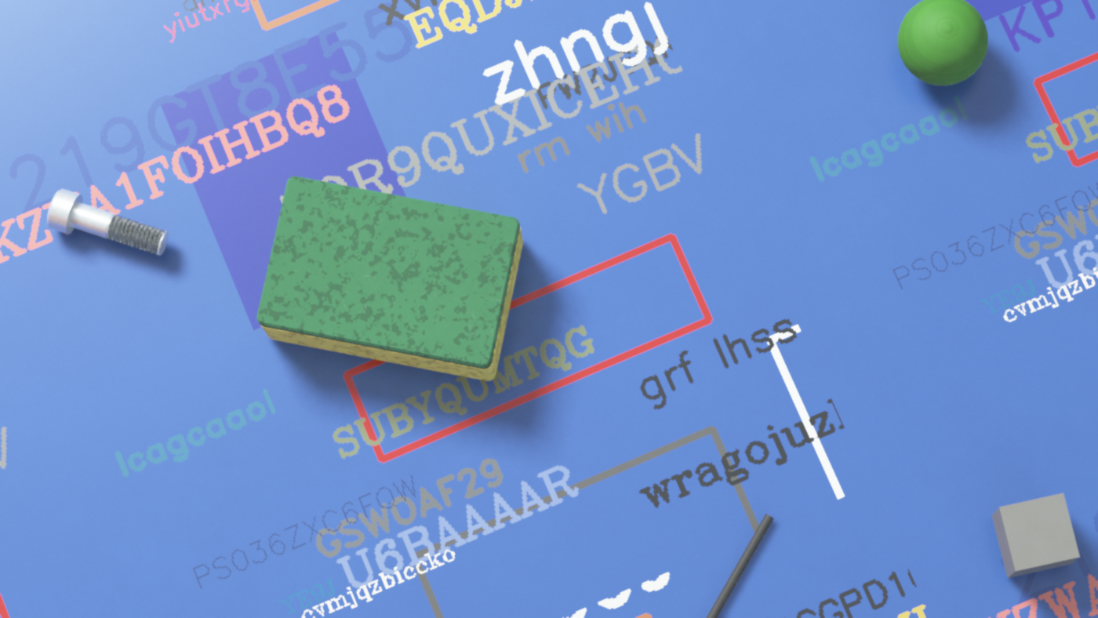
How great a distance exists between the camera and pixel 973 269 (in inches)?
50.00

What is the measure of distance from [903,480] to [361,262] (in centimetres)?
25.4

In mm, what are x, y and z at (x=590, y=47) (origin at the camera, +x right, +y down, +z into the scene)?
(19, -118, 1296)

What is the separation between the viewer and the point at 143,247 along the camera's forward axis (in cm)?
127.5

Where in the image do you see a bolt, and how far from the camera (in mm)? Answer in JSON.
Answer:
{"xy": [102, 223], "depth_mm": 1273}

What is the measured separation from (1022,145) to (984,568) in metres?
0.19

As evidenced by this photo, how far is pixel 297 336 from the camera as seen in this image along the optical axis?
49.29 inches

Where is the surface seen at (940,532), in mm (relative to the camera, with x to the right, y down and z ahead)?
(170, 97, 1248)

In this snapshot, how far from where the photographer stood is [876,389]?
1.26 meters

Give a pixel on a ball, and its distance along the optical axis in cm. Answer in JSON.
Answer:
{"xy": [943, 41], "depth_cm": 125.1}

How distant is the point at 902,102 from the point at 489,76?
0.19 metres

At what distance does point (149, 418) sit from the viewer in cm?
127.0

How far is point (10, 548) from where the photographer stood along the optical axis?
4.137 ft

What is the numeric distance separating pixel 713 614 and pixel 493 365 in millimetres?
144

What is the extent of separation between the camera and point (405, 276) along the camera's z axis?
48.84 inches

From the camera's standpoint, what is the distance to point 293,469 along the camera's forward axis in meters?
1.26
